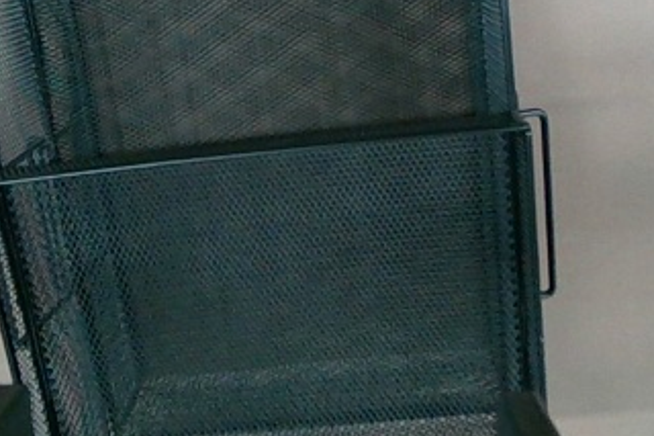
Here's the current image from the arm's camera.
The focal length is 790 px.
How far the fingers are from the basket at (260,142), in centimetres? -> 21.0 centimetres
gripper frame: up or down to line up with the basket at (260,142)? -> up
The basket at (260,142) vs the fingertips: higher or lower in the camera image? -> higher
